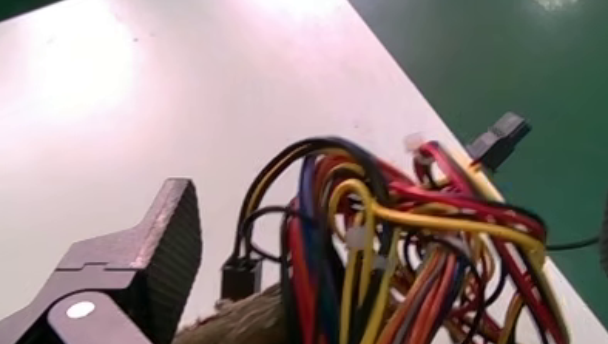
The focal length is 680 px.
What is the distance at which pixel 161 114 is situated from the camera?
667 mm

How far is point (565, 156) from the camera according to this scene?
54.42 inches

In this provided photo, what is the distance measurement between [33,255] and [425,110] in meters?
0.359

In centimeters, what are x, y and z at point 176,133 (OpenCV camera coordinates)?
(-11.8, -3.7, 64.6)

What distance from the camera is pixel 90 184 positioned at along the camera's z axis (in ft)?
2.037

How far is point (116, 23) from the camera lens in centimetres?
78.1

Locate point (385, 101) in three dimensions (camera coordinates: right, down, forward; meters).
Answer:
(0.077, -0.067, 0.627)

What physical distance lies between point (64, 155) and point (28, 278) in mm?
137

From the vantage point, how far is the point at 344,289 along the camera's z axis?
0.161m

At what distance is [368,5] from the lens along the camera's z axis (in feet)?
6.091

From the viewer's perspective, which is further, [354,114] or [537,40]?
[537,40]

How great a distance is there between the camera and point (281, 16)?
73.9 cm

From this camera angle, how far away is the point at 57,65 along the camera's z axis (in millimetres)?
749

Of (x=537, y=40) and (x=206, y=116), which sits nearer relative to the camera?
(x=206, y=116)

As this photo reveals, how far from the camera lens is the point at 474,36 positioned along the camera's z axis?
66.63 inches

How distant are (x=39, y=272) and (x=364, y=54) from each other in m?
0.358

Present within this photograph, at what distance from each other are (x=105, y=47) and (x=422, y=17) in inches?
46.82

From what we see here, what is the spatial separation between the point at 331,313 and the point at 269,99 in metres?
0.506

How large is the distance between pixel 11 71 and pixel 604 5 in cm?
146.6

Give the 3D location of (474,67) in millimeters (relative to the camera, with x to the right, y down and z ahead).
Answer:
(419, -257, 1617)
